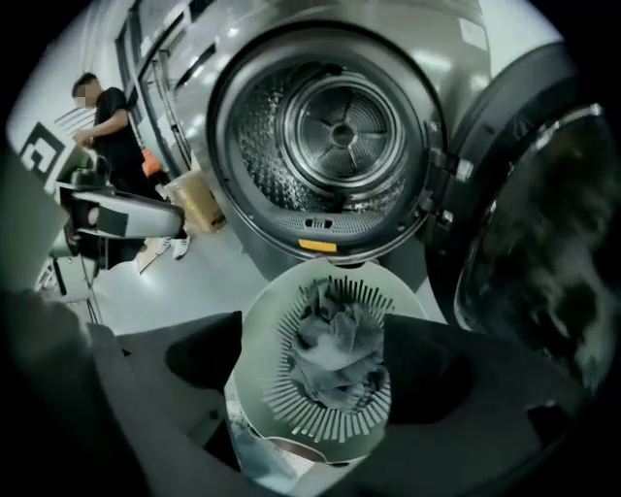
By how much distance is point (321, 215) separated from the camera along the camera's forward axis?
0.371 m

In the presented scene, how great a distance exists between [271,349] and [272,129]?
77.7 centimetres

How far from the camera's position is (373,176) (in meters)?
0.594

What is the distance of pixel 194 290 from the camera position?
69.1 cm

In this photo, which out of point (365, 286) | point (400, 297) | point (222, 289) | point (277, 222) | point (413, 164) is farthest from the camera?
point (222, 289)

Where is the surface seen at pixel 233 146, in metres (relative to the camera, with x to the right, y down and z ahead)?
(-0.172, -0.225, 0.270)

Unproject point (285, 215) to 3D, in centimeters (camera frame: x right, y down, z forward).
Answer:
(-6.7, -8.2, 39.8)

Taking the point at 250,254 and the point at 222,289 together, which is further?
the point at 222,289

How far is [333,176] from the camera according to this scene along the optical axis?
0.682 metres

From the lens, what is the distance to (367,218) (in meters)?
0.323

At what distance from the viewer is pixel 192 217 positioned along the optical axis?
3.313ft

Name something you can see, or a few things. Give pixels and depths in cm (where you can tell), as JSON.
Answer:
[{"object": "clothes", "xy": [335, 355], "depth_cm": 25.6}, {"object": "person", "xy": [112, 125]}]

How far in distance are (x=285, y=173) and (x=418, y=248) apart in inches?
24.03

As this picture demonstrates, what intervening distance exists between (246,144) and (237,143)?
19.8cm

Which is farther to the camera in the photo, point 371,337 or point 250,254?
point 250,254

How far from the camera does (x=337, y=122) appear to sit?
50.2 centimetres

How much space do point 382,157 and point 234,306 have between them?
0.935 m

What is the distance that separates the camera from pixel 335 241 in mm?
354
